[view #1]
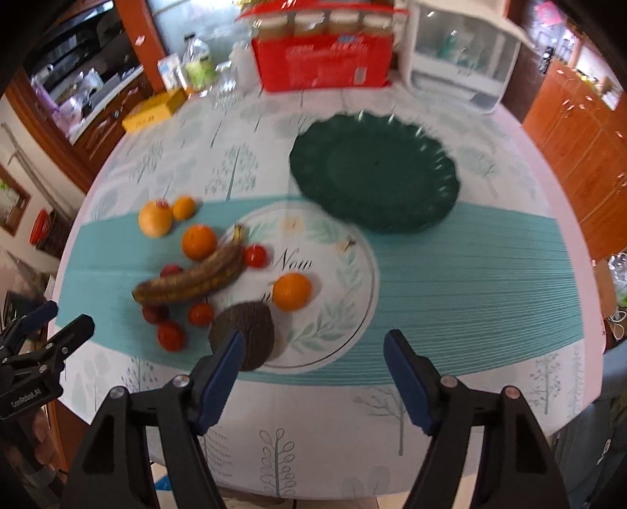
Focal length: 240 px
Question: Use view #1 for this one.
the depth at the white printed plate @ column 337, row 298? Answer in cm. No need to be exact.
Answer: 25

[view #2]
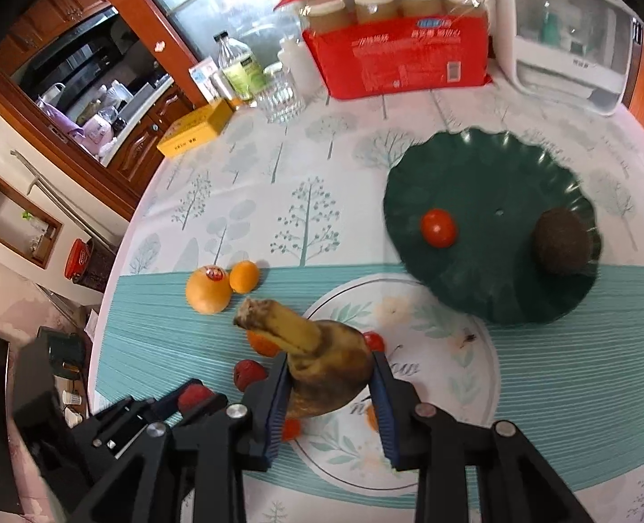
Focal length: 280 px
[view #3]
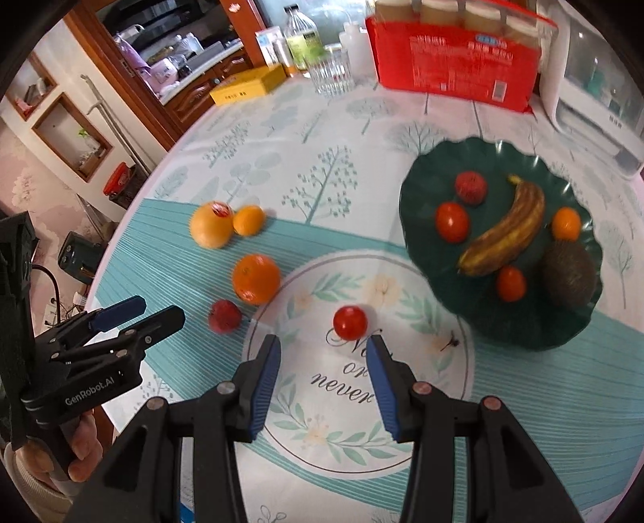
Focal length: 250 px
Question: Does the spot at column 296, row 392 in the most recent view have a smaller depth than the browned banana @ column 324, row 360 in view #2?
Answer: no

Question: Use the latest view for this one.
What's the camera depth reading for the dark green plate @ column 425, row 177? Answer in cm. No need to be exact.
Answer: 22

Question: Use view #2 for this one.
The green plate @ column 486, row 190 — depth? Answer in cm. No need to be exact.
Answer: 25

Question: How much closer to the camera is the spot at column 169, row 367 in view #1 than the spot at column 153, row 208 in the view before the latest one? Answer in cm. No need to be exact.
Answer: 25

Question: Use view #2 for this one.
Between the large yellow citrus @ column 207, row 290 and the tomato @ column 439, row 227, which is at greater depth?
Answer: large yellow citrus

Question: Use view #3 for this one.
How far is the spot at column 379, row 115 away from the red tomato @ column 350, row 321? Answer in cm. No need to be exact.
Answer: 31

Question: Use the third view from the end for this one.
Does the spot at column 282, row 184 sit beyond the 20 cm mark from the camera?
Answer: yes

